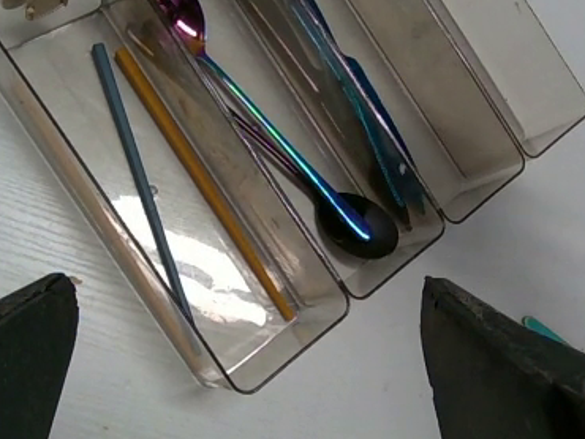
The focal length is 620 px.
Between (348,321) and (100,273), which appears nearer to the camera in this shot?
(100,273)

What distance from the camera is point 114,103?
1.159 ft

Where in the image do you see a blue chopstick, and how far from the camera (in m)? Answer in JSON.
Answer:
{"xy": [135, 174], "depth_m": 0.351}

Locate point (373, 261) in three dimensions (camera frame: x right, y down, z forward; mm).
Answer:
(52, 27, 399)

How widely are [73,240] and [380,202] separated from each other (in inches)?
7.73

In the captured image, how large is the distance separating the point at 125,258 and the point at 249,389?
9.9 cm

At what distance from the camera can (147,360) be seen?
33.7 cm

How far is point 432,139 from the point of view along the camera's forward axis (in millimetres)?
449

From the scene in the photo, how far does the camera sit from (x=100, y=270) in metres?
0.34

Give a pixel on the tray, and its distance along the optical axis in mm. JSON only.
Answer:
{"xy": [552, 133], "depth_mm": 440}

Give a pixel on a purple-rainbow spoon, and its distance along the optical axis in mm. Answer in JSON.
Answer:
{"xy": [179, 0], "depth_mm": 362}

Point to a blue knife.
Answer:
(367, 120)

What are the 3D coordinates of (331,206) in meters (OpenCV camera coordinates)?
(0.024, -0.008, 0.391)

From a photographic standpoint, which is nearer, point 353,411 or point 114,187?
point 114,187

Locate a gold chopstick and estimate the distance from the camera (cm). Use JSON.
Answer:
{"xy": [203, 185], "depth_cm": 36.6}

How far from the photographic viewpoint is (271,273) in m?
0.38

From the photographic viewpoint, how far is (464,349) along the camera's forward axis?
116 mm

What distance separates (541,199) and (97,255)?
0.33 meters

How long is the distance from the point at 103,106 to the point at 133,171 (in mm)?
42

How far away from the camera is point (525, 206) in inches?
18.51

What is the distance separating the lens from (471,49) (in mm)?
479

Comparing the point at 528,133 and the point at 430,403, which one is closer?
the point at 430,403
